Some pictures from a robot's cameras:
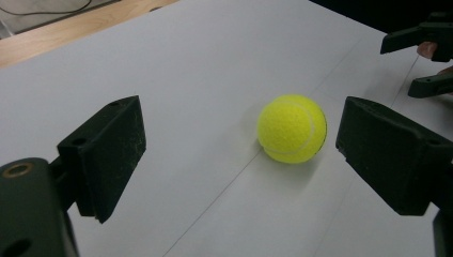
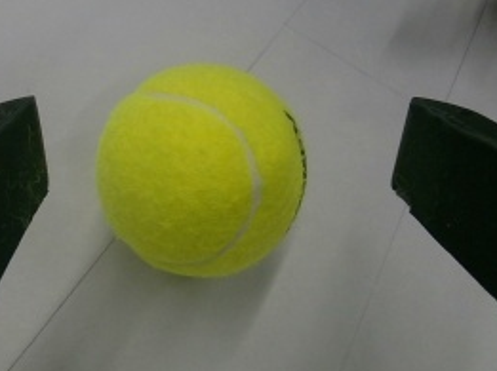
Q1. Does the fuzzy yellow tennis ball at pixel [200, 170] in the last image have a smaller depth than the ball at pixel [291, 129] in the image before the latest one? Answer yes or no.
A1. Yes

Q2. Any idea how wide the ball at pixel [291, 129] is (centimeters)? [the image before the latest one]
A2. Approx. 6.1 centimeters

